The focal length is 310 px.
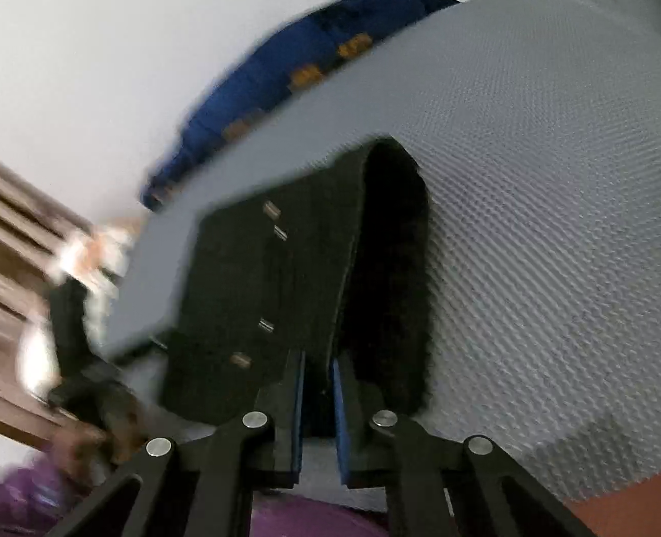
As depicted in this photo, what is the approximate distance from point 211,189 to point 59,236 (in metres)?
1.043

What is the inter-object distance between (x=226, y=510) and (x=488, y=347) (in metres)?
0.143

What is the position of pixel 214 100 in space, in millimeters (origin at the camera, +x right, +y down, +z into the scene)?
(-231, -345, 545)

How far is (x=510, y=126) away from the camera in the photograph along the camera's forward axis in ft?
0.662

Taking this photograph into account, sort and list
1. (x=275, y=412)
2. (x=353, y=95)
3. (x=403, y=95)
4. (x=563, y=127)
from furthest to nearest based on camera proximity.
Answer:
(x=353, y=95)
(x=403, y=95)
(x=563, y=127)
(x=275, y=412)

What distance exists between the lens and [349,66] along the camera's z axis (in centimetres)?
44.9

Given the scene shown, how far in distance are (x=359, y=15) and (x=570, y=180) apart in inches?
17.94

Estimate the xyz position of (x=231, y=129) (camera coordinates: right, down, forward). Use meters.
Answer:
(-0.204, -0.293, 0.590)

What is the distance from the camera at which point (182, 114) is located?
0.668 meters

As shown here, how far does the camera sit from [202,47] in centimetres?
51.9

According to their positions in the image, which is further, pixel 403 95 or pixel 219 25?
pixel 219 25

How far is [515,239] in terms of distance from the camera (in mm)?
164

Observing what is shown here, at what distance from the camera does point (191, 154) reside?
649 mm

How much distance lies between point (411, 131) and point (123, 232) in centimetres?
94.4

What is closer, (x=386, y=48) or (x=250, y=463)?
(x=250, y=463)

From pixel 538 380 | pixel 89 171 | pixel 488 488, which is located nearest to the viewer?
pixel 488 488

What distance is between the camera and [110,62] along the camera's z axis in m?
0.505

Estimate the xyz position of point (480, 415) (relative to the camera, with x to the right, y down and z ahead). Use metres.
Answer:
(0.074, 0.070, 0.128)

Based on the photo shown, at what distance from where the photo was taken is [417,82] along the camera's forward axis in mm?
309

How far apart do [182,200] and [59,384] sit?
54.6 cm

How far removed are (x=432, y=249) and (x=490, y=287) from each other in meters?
0.049

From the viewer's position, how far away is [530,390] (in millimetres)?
119

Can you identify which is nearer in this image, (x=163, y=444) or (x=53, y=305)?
(x=163, y=444)
